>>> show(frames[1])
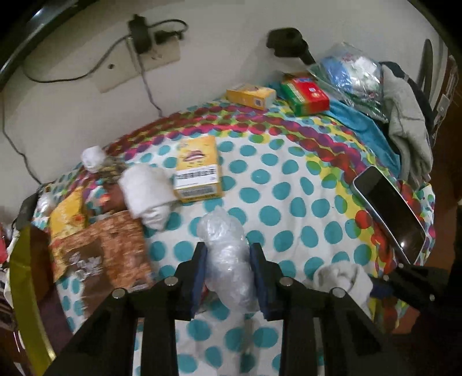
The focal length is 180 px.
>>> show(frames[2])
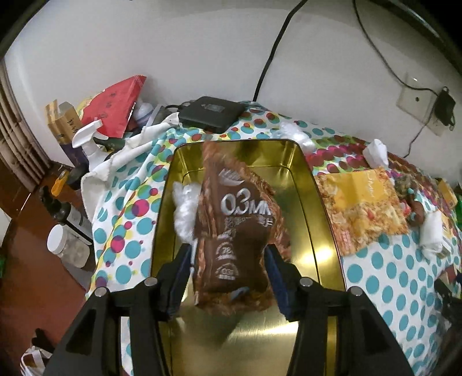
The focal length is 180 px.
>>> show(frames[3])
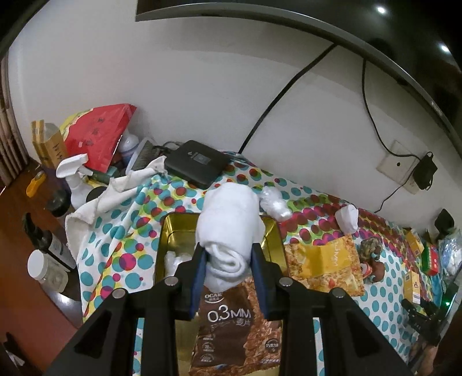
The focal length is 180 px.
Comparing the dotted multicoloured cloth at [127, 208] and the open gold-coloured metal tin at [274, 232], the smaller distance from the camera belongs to the open gold-coloured metal tin.
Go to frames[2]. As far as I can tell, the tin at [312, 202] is 17.4 cm from the camera.
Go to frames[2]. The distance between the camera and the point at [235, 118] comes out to 31.7 cm.
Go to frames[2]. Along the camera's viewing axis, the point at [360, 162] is 25.6 cm out.
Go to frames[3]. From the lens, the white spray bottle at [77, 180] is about 25.4 cm away.
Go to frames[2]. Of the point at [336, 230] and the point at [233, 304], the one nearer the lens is the point at [233, 304].
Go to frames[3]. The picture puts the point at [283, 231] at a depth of 29.5 cm.
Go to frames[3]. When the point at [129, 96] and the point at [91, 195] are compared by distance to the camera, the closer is the point at [91, 195].
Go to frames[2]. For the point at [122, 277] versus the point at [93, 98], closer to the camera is the point at [122, 277].
